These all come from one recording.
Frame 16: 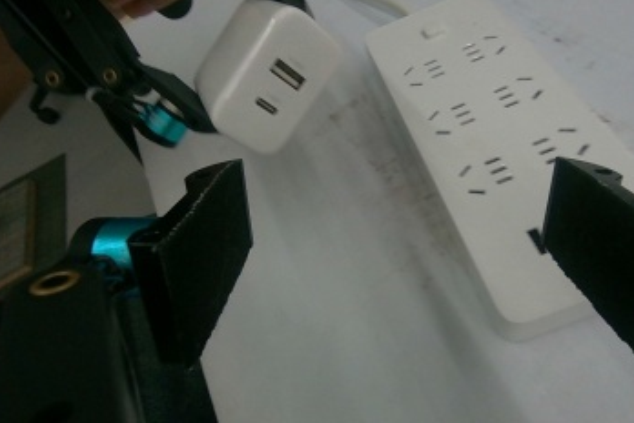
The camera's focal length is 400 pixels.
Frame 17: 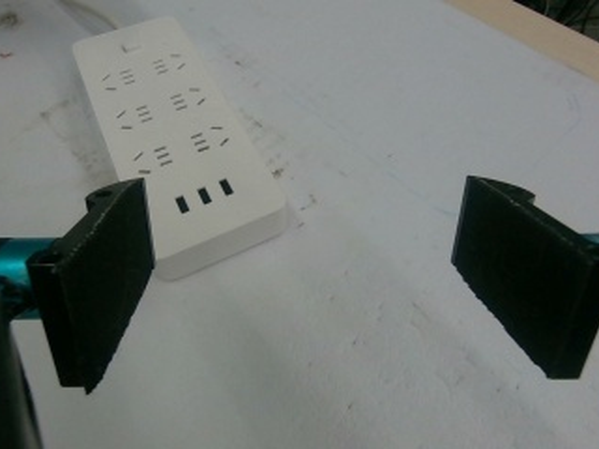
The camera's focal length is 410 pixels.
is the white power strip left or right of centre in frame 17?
Left.

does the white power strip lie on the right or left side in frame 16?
Right.

